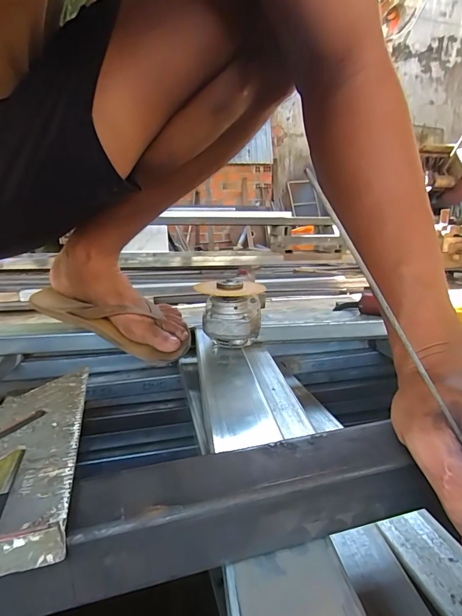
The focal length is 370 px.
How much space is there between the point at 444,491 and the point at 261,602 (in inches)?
4.03

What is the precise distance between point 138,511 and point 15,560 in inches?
1.94

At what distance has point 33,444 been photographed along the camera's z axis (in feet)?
0.70

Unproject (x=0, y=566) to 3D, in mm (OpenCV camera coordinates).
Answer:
(-91, 102, 147)

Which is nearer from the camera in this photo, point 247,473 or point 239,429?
point 247,473

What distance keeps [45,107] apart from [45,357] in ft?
1.31

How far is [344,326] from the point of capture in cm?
59.4

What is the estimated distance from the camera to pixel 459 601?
26.2 centimetres

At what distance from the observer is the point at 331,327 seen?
23.25 inches

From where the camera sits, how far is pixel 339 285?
229.5 cm

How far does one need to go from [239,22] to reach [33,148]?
0.22 m

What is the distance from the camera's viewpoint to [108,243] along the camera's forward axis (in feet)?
1.61

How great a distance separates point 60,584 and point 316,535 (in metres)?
0.12

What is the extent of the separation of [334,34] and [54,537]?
0.33 m

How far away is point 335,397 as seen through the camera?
0.72 meters

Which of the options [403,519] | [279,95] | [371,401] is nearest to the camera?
[403,519]

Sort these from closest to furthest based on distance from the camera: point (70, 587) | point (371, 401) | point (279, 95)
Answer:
point (70, 587), point (279, 95), point (371, 401)

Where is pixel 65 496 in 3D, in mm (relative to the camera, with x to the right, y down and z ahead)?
(-78, 89, 175)

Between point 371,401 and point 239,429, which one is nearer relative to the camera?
point 239,429

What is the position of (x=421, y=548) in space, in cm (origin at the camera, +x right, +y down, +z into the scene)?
(15.5, 19.5, 30.2)

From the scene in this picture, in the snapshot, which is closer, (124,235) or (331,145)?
(331,145)

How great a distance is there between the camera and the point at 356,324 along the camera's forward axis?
0.60 metres

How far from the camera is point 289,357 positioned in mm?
678
